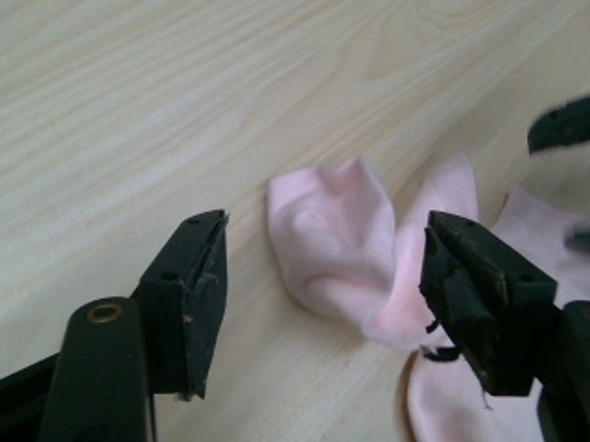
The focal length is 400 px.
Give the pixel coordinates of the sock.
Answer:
(380, 304)

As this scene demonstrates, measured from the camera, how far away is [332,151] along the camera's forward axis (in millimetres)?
205

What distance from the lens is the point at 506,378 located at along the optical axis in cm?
7.3

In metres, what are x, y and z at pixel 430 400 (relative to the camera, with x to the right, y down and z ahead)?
(0.060, 0.079, 0.176)

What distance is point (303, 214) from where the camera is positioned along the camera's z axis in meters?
0.172

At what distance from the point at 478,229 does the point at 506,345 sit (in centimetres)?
2.9

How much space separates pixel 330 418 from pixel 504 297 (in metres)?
0.113

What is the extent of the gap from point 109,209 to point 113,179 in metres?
0.013

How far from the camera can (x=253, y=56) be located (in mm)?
211

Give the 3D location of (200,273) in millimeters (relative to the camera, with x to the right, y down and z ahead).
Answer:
(-19, 11, 81)

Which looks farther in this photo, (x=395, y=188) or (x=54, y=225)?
(x=395, y=188)

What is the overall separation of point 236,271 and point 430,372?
9.8cm

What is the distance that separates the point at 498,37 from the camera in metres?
0.285

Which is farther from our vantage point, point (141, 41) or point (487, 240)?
point (141, 41)

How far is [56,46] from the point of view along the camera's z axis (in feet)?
0.586

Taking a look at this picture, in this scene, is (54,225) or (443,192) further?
(443,192)

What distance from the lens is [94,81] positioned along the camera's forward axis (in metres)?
0.179

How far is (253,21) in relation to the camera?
22.0 centimetres
